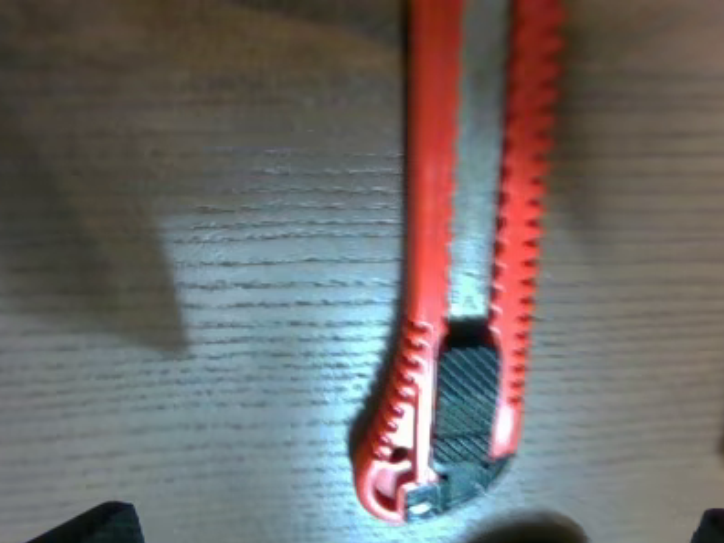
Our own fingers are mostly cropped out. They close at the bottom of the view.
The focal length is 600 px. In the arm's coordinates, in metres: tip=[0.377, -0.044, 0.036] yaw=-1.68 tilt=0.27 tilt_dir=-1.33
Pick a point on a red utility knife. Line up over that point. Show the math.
Red utility knife: at (441, 436)
Where the gripper would land: (361, 411)
Gap right in the picture ≈ 0.018 m
Gap up in the picture ≈ -0.005 m
Picture right, in the arm's axes = (cos(yaw), sin(yaw)) = (cos(-1.68), sin(-1.68)) = (-0.109, -0.994)
Picture up, in the arm's axes = (-sin(yaw), cos(yaw)) = (0.994, -0.109)
Move = gap right · picture right + gap up · picture up = 0.018 · (-0.109, -0.994) + (-0.005) · (0.994, -0.109) = (-0.007, -0.017) m
Goal = tip + move = (0.377, -0.044) + (-0.007, -0.017) = (0.370, -0.061) m
Length of the move = √((-0.007)² + (-0.017)²) = 0.018 m
Already lined up (within 0.02 m)? 0.018 < 0.02, so yes
